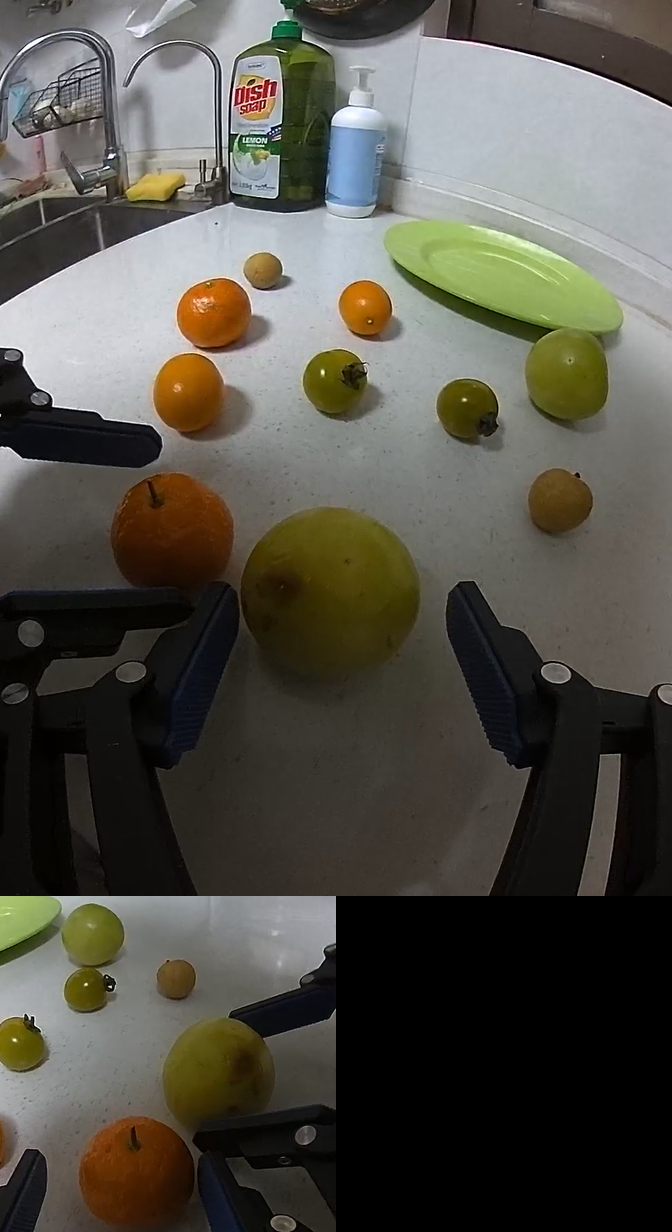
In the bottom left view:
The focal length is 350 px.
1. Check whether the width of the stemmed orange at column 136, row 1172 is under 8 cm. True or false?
true
